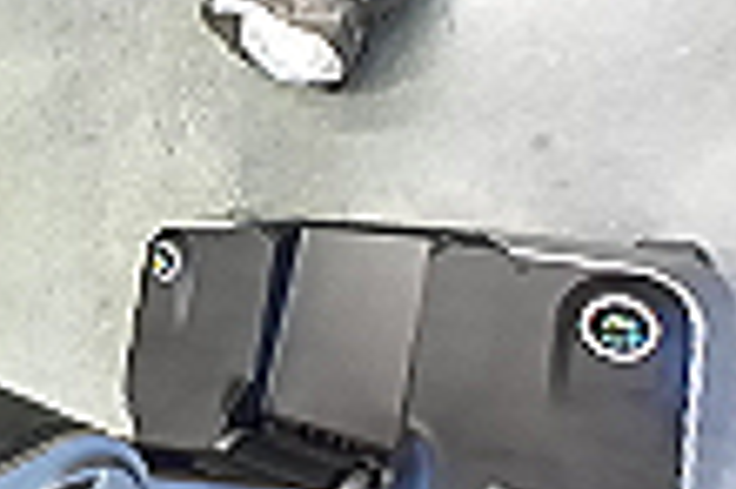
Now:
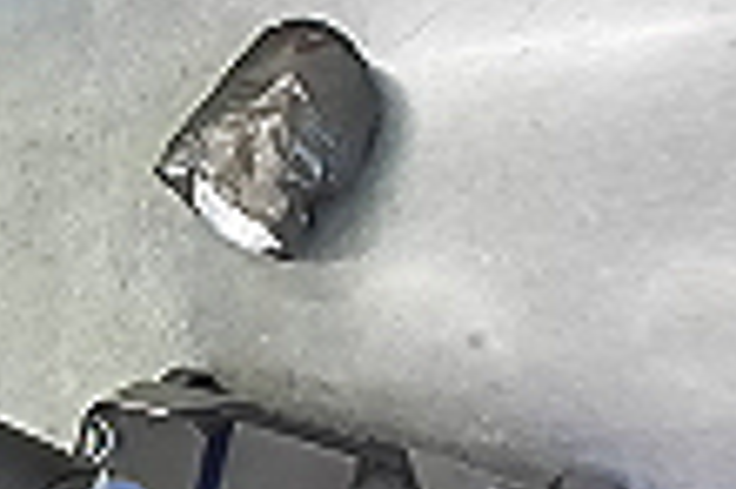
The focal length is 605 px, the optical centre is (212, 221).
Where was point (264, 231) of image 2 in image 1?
[323, 44]
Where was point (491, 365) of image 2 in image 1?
[558, 163]
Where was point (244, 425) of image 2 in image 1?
[311, 231]
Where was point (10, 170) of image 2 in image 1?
[44, 57]
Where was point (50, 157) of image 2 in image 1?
[84, 36]
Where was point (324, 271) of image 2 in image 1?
[378, 99]
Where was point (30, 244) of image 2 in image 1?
[70, 126]
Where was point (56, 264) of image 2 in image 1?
[98, 141]
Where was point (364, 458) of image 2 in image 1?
[438, 239]
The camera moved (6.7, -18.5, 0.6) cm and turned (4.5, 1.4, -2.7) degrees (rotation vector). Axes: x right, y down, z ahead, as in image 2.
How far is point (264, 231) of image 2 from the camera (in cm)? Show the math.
In image 1: (323, 44)
Lens distortion: small
Corrected for the turn = (323, 44) rotated by (-4.5, -1.4, 2.7) degrees = (313, 100)
Shift in y = 100 - 231 = -131 px
Pixels from centre = 100 - 221 = -121 px
Depth = (focal length · move down - pixels from centre · move ahead) / shift = (605 · (-18.5) - (-121) · 0.6) / (-131) = (-11192.5 - (-72.6)) / (-131) = -11119.9 / (-131) = 84.9 cm
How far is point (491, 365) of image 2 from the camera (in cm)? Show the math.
In image 1: (558, 163)
Lens distortion: small
Corrected for the turn = (558, 163) rotated by (-4.5, -1.4, 2.7) degrees = (539, 227)
Shift in y = 227 - 365 = -138 px
Pixels from centre = 227 - 221 = 6 px
Depth = (focal length · move down - pixels from centre · move ahead) / shift = (605 · (-18.5) - 6 · 0.6) / (-138) = (-11192.5 - 3.6) / (-138) = -11196.1 / (-138) = 81.1 cm
